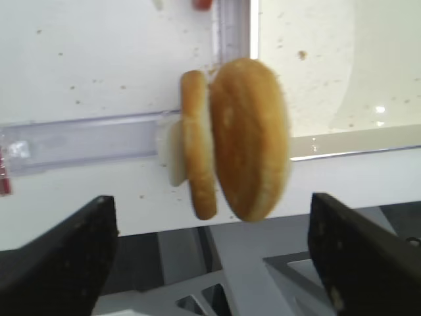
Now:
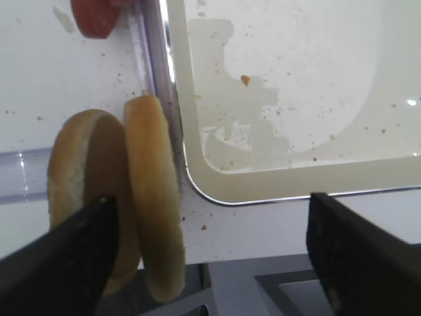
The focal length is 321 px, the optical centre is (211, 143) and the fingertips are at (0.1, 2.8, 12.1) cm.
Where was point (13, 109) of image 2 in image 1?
[100, 78]
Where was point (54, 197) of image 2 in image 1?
[191, 127]
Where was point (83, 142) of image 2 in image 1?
[206, 90]
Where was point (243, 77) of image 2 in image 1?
[300, 52]
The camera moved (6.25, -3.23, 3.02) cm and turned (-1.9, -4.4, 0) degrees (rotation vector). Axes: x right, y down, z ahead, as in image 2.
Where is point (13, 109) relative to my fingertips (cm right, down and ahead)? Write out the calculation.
Match in image 1: (100, 78)
Lens distortion: small
Without the rotation = (100, 78) rotated by (1.9, 4.4, 0) degrees = (126, 68)
Disparity in x = 126 − 13 = 113 px
Pixels from centre = 126 − 211 = -85 px
Depth = (focal length × move right − pixels from centre × move ahead) / disparity = (321 × 6.25 − (-85) × 3.02) / 113 = (2006.25 − (-256.7)) / 113 = 2262.95 / 113 = 20.0 cm
Right of the camera ≈ -12.1 cm
Down from the camera ≈ -2.1 cm
From the fingertips = (right, down, depth) − fingertips = (-12.1, -2.1, 20.0) − (0.1, 2.8, 12.1) = (-12.2, -4.9, 7.9) cm
Would the fingertips close on that exact spot? no
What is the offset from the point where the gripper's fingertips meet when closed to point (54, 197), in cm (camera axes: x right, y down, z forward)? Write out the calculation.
Match in image 1: (191, 127)
Lens distortion: small
Without the rotation = (191, 127) rotated by (1.9, 4.4, 0) degrees = (216, 116)
Disparity in x = 216 − 54 = 162 px
Pixels from centre = 216 − 211 = 5 px
Depth = (focal length × move right − pixels from centre × move ahead) / disparity = (321 × 6.25 − 5 × 3.02) / 162 = (2006.25 − 15.1) / 162 = 1991.15 / 162 = 12.3 cm
Right of the camera = (x − centre x) × depth / focal length = (54 − 211) × 12.3 / 321 = -6.0 cm
Down from the camera = (y − centre y) × depth / focal length = (197 − 143) × 12.3 / 321 = 2.1 cm
From the fingertips = (right, down, depth) − fingertips = (-6.0, 2.1, 12.3) − (0.1, 2.8, 12.1) = (-6.1, -0.7, 0.2) cm
Would the fingertips close on that exact spot? no
